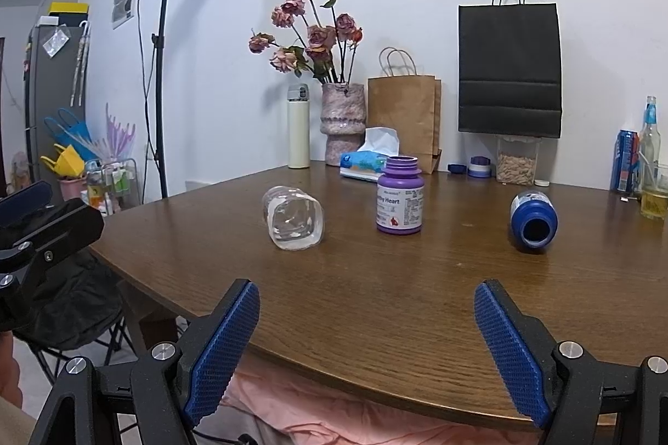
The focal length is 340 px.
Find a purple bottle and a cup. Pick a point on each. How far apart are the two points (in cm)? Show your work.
Purple bottle: pixel (401, 186), depth: about 43.6 cm
Cup: pixel (657, 181), depth: about 52.5 cm
Difference across the image: about 57.8 cm
Depth difference = 52.5 - 43.6 = 8.9 cm
Straight-line distance = sqrt(difference across the image^2 + depth difference^2) = sqrt(57.8^2 + 8.9^2) = 58.5 cm
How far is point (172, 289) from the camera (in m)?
0.287
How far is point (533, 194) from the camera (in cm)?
41.5
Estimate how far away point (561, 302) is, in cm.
27.2
